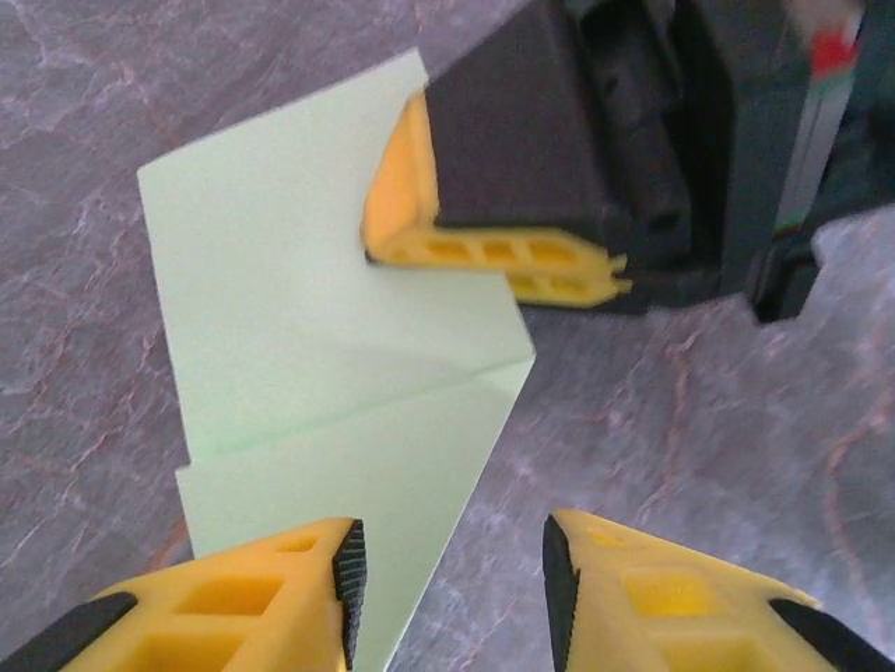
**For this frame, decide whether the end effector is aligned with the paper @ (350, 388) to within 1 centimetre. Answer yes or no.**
No.

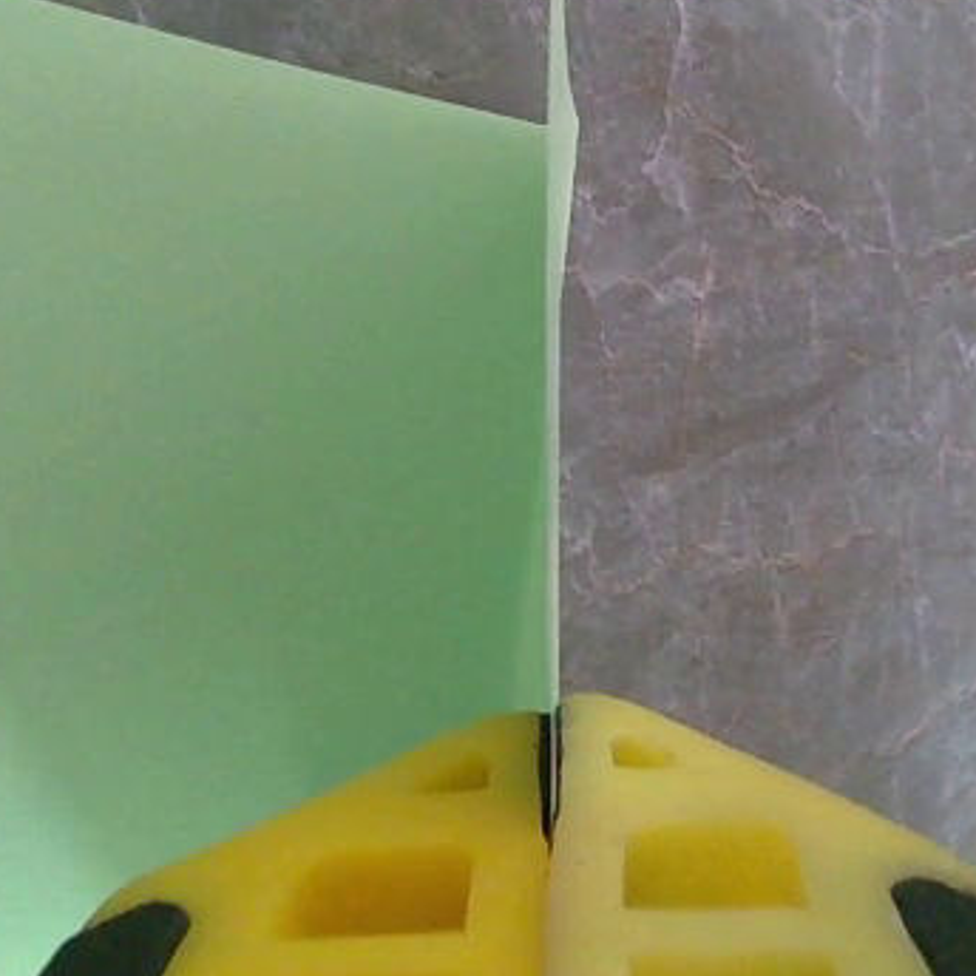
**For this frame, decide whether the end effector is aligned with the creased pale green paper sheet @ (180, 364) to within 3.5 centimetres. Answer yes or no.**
No.

